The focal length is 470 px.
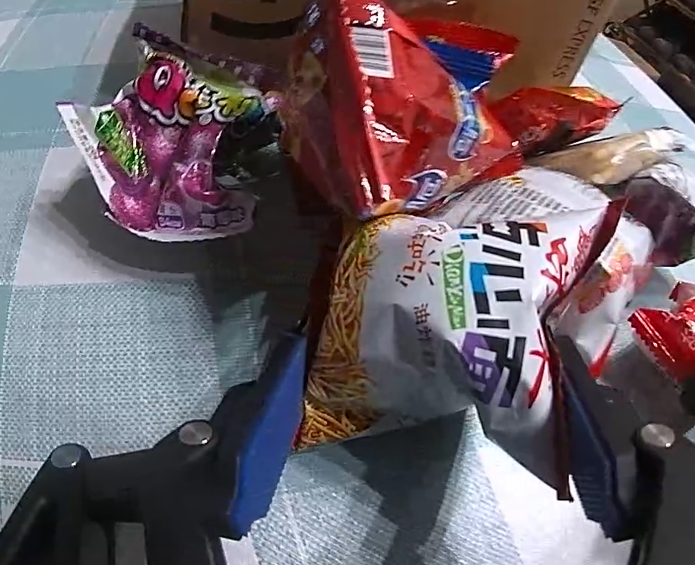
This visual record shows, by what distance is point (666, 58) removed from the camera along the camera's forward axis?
5.286ft

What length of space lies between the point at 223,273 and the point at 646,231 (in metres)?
0.206

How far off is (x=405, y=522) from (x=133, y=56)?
33.1 centimetres

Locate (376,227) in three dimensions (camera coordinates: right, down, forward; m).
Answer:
(0.008, -0.015, 0.126)

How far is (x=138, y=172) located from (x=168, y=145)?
0.73 inches

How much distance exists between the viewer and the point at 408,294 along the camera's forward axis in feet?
0.360

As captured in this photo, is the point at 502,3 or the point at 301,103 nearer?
the point at 301,103

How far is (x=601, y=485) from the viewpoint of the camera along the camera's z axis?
0.070 m

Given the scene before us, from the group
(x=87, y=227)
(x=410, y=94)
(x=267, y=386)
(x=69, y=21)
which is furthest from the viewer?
(x=69, y=21)

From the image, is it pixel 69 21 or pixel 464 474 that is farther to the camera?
pixel 69 21

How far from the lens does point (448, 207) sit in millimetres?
154

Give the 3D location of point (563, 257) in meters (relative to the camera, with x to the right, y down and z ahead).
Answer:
(0.056, -0.006, 0.113)

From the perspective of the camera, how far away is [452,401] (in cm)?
10.7

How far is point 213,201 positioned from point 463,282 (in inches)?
4.96

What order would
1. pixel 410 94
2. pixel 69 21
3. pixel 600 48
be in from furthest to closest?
1. pixel 600 48
2. pixel 69 21
3. pixel 410 94

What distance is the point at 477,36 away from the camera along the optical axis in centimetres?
22.8

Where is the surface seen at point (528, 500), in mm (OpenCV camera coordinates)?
(69, 92, 167)

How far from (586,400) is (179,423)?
0.138 m

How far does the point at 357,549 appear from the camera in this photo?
0.148 m

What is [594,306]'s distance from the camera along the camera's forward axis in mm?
166

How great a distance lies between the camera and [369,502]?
6.28 inches
